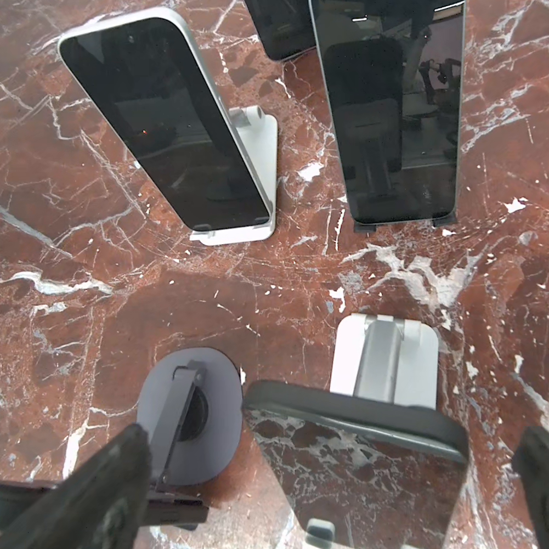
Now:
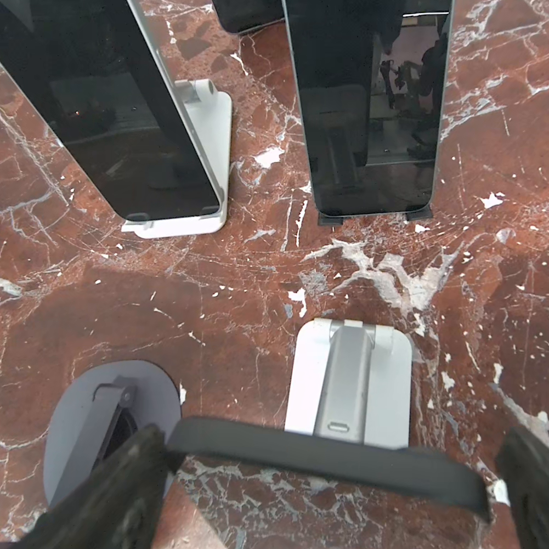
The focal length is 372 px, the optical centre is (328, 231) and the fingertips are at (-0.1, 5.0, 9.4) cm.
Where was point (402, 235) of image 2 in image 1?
[430, 239]
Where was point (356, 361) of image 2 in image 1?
[387, 350]
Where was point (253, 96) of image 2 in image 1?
[296, 116]
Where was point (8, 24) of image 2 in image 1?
[94, 70]
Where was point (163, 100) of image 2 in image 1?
[219, 125]
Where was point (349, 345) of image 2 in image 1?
[381, 336]
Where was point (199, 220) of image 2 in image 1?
[252, 229]
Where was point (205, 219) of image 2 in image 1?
[258, 228]
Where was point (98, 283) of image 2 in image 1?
[172, 283]
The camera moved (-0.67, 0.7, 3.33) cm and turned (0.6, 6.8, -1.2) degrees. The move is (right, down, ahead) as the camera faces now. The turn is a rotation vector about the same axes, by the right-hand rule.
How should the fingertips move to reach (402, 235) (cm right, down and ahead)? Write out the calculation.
Match in image 1: (430, 239)
Lens distortion: small
With the camera's turn undone = (430, 239) rotated by (-0.6, -6.8, 1.2) degrees = (384, 244)
Disparity in x = 384 − 402 = -18 px
Pixels from centre = 384 − 328 = 56 px
Depth = (focal length × move right − pixels from centre × move ahead) ÷ disparity = (372 × (-0.67) − 56 × 3.33) ÷ (-18) = (-249.24 − 186.48) ÷ (-18) = -435.72 ÷ (-18) = 24.2 cm
Right of the camera = (x − centre x) × depth ÷ focal length = (402 − 328) × 24.2 ÷ 372 = 4.8 cm
Down from the camera = (y − centre y) × depth ÷ focal length = (235 − 231) × 24.2 ÷ 372 = 0.3 cm
Offset = (right, down, depth) − fingertips = (4.8, 0.3, 24.2) − (-0.1, 5.0, 9.4) = (4.9, -4.7, 14.8) cm
Would the fingertips close on that exact spot? no
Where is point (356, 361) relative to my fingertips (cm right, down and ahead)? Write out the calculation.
Match in image 1: (387, 350)
Lens distortion: small, but non-square pixels can throw off triangulation
Estimated depth ≈ 18.4 cm
Right of the camera ≈ 1.4 cm
Down from the camera ≈ 6.0 cm
Offset = (right, down, depth) − fingertips = (1.4, 6.0, 18.4) − (-0.1, 5.0, 9.4) = (1.5, 1.0, 9.0) cm
Would the fingertips close on that exact spot? no
